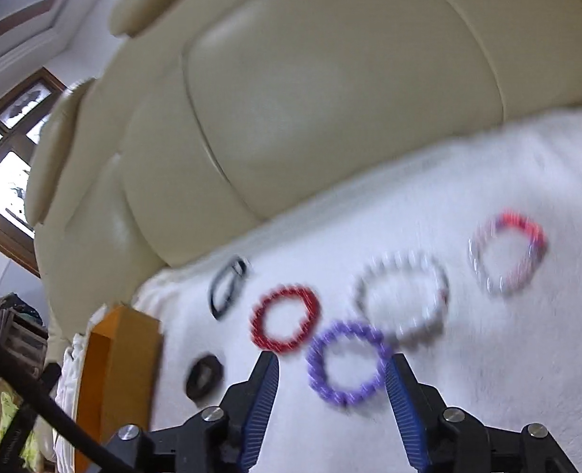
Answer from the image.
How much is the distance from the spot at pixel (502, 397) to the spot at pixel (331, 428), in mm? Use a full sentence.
The distance of the spot at pixel (502, 397) from the spot at pixel (331, 428) is about 101mm.
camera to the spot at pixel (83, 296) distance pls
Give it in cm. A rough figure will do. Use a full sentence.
The range from the camera to the spot at pixel (83, 296) is 56cm.
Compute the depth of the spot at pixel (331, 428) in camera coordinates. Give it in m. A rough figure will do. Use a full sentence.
The estimated depth of the spot at pixel (331, 428) from the camera is 0.15m.
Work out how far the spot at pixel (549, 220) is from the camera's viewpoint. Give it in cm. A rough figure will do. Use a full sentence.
Along the camera's viewing axis, the spot at pixel (549, 220) is 13cm out.
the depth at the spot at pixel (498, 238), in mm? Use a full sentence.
The distance from the camera to the spot at pixel (498, 238) is 151mm.
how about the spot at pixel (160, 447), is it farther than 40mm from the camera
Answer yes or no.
Yes.
